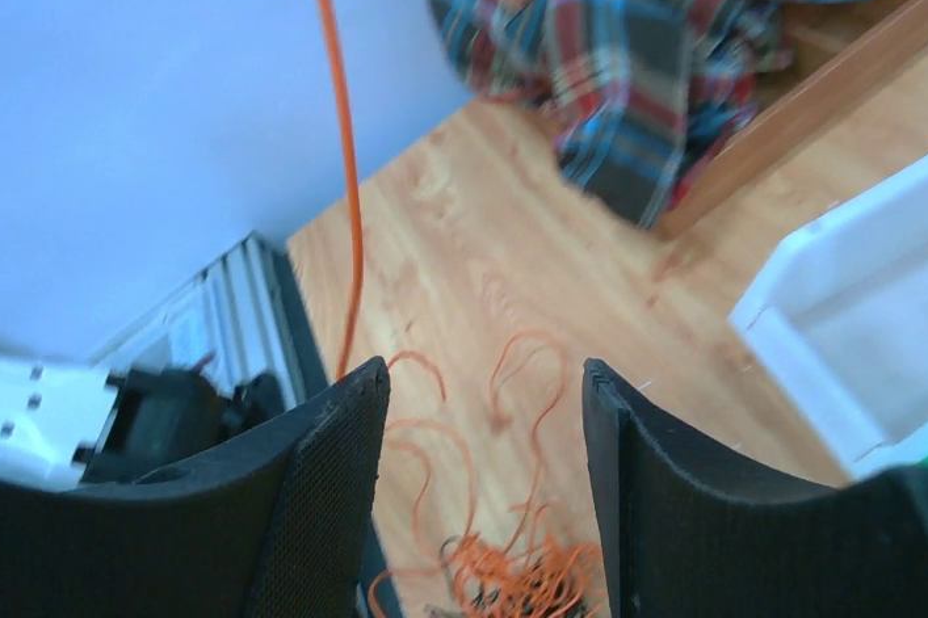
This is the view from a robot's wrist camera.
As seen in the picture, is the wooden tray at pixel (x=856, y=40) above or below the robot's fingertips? above
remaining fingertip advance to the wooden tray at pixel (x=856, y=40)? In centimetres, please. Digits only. 30.4
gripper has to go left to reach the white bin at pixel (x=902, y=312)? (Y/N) N
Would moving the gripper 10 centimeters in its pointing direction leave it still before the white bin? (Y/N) Y
